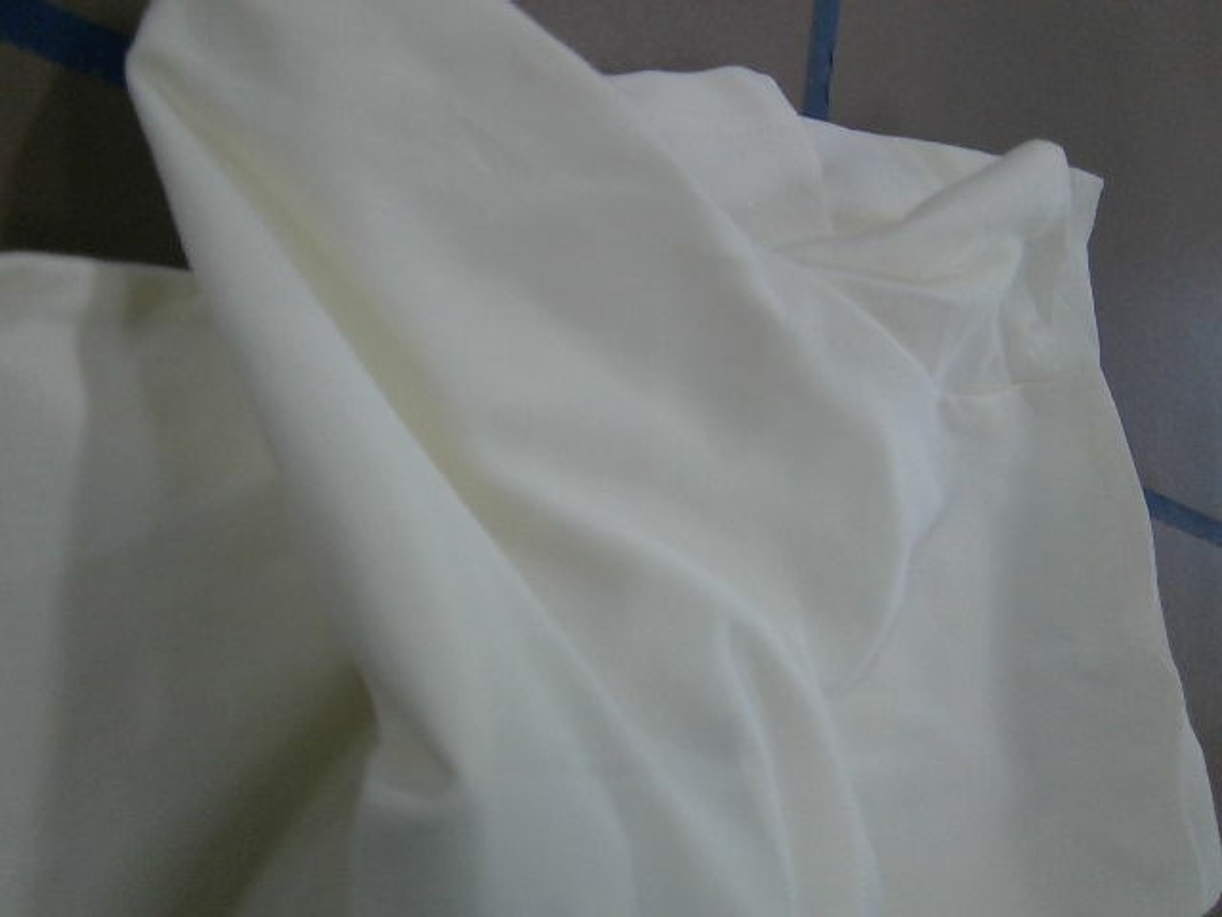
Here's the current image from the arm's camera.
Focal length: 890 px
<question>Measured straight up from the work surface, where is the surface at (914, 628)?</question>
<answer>0.0 in</answer>
